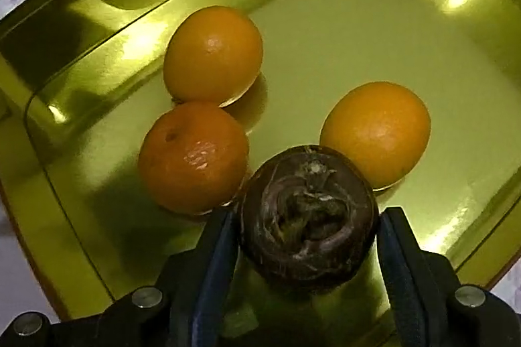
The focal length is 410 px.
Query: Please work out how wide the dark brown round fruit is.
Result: 4.0 centimeters
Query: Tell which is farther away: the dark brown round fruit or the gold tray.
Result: The gold tray
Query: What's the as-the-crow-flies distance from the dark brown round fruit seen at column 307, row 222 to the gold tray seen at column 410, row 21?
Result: 11.8 centimeters
